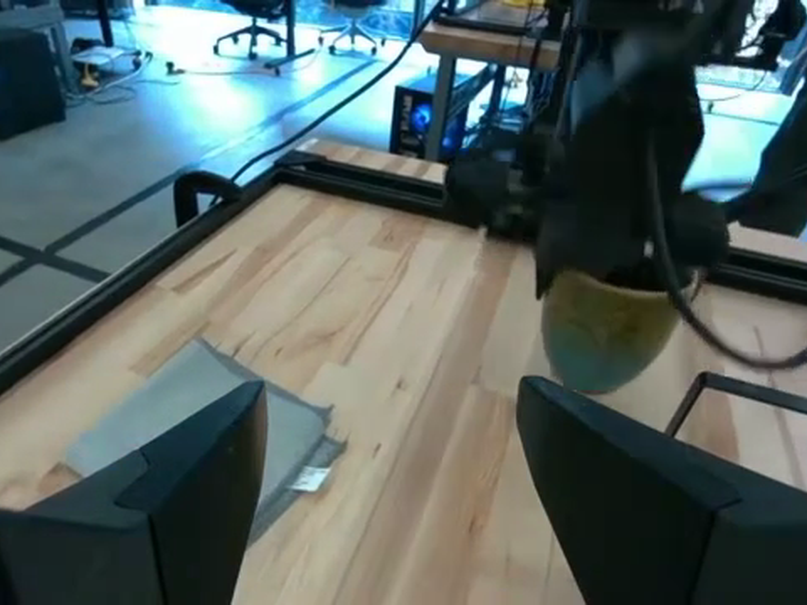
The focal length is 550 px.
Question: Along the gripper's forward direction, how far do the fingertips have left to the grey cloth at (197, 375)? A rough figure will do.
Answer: 0.32 m

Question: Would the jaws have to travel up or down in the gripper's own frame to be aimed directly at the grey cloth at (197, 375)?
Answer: down

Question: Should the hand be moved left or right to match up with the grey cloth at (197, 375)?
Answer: left

